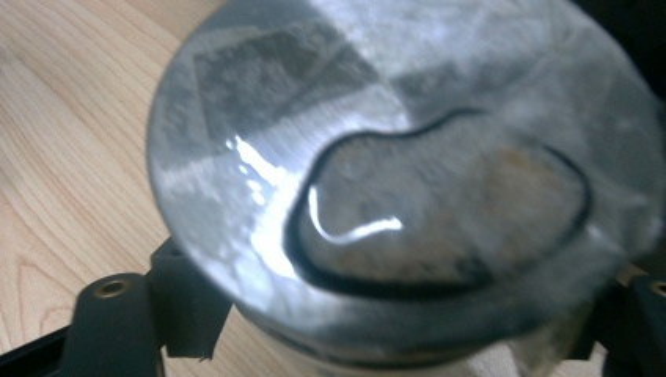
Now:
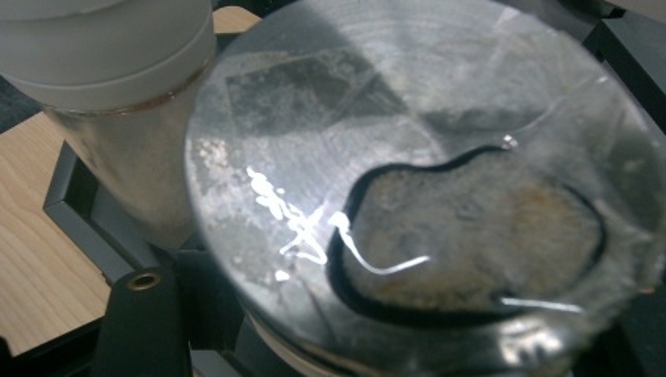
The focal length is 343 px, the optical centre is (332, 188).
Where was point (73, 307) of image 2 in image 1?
[122, 53]
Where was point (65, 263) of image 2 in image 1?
[114, 17]
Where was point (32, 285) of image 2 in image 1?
[76, 36]
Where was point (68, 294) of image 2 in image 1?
[117, 43]
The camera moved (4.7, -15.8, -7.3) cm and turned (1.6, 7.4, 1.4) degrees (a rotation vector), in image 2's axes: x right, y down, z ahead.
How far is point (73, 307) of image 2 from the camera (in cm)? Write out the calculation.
Match in image 1: (122, 53)
Lens distortion: small
With the camera's turn undone = (122, 53) rotated by (-1.6, -7.4, -1.4) degrees = (55, 58)
Disparity in y = 58 − 307 = -249 px
Pixels from centre = 58 − 188 = -130 px
Depth = (focal length × move down − pixels from centre × move ahead) ÷ disparity = (343 × (-15.8) − (-130) × (-7.3)) ÷ (-249) = (-5419.4 − 949) ÷ (-249) = -6368.4 ÷ (-249) = 25.6 cm
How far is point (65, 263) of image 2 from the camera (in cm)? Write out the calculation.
Match in image 1: (114, 17)
Lens distortion: small
With the camera's turn undone = (114, 17) rotated by (-1.6, -7.4, -1.4) degrees = (45, 19)
Disparity in y = 19 − 263 = -244 px
Pixels from centre = 19 − 188 = -169 px
Depth = (focal length × move down − pixels from centre × move ahead) ÷ disparity = (343 × (-15.8) − (-169) × (-7.3)) ÷ (-244) = (-5419.4 − 1233.7) ÷ (-244) = -6653.1 ÷ (-244) = 27.3 cm
